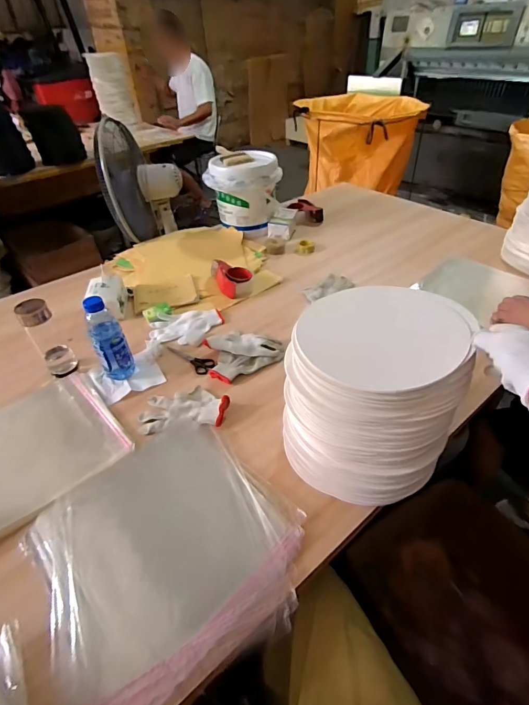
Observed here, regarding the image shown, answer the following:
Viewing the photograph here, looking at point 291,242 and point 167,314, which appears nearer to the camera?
point 167,314

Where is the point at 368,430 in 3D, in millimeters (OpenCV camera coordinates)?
(146, 109, 520)

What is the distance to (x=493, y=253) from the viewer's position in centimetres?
124.8

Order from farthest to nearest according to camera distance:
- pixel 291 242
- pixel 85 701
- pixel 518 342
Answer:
pixel 291 242
pixel 85 701
pixel 518 342

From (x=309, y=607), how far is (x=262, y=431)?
0.306 m

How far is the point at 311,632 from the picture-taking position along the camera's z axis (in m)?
0.563

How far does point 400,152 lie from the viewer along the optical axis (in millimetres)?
2256

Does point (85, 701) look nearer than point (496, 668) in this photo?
Yes

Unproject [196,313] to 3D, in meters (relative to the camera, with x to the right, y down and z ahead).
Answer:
(-0.187, -0.107, 1.039)

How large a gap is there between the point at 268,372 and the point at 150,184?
2.979 feet

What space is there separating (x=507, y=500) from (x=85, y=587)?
1.500 m

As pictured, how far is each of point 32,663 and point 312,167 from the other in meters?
2.532

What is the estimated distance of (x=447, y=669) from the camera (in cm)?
89.0

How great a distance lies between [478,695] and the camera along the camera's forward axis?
0.841 meters

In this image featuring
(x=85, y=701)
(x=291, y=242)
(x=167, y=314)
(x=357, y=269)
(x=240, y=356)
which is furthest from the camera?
(x=291, y=242)

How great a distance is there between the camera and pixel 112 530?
0.612 metres

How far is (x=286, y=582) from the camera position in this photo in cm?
53.8

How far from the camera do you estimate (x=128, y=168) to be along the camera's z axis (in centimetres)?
135.8

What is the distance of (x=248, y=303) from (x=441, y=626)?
39.96 inches

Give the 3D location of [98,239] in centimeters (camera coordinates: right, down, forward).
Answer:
(-111.8, -75.9, 255.1)

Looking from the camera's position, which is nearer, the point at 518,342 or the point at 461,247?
the point at 518,342

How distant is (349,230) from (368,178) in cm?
111.0

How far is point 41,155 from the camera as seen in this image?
2.251m
